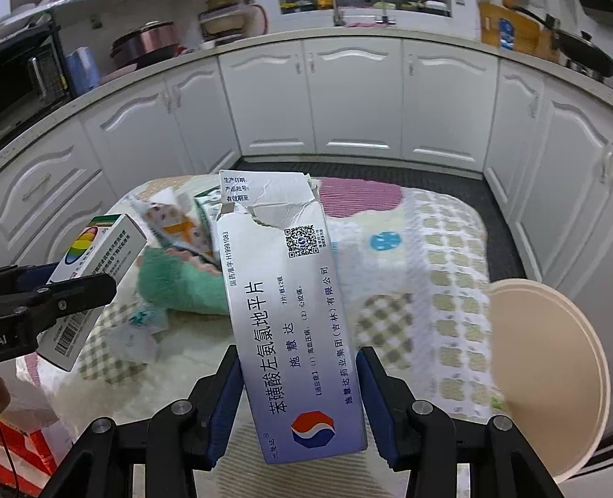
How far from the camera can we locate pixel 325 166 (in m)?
1.485

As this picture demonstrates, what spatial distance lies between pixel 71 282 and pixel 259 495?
16.8cm

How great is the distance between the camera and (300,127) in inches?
55.38

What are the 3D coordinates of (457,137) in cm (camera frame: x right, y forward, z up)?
(75.5, 119.7, 58.2)

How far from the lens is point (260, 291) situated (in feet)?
0.345

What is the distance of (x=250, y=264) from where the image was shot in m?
0.107

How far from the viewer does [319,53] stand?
3.579 feet

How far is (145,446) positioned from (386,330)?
0.604 ft

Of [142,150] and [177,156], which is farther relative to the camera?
[177,156]

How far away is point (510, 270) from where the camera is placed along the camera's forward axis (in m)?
0.836

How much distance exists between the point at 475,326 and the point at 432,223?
12.8 cm

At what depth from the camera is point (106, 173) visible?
0.717 meters

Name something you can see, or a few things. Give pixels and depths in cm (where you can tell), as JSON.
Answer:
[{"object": "beige round bin", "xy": [549, 369]}, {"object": "torn pale-blue pill carton", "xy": [288, 323], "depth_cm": 10.3}]

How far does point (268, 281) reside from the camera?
0.348ft

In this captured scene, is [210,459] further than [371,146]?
No

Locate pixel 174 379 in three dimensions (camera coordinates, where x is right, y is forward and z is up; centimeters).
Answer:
(-10.5, 18.8, -10.2)

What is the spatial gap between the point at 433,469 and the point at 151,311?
0.759 ft

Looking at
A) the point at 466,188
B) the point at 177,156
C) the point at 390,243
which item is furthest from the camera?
the point at 466,188
